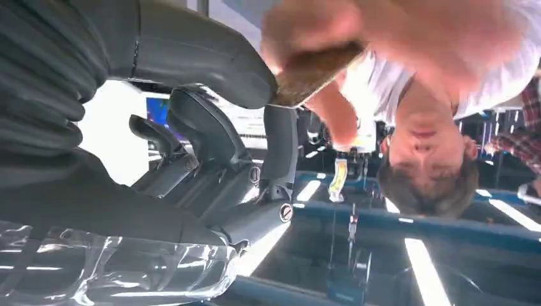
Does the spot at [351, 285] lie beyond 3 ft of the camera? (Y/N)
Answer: Y
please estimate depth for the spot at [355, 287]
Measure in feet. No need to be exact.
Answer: Roughly 7 ft
